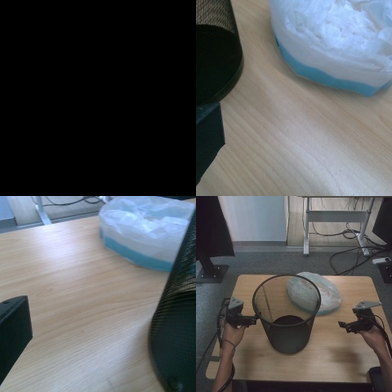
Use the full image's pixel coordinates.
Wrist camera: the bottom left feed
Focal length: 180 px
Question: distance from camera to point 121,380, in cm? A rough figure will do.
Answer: 21

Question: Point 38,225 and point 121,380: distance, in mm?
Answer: 1716

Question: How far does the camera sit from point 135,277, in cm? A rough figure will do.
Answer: 32

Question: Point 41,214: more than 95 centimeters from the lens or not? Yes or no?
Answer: Yes

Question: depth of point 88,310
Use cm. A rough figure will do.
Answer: 27

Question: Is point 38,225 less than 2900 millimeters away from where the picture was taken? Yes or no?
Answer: Yes

